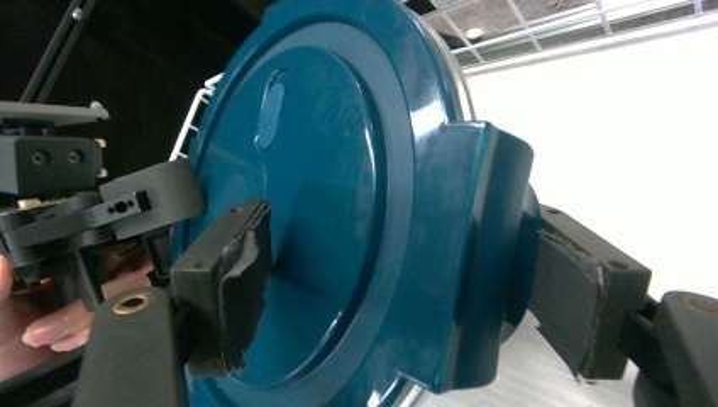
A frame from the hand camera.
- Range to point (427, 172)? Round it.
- 7 cm
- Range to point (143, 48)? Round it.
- 99 cm
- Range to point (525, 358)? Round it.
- 29 cm
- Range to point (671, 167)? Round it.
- 27 cm
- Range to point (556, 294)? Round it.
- 7 cm
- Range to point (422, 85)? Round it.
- 8 cm
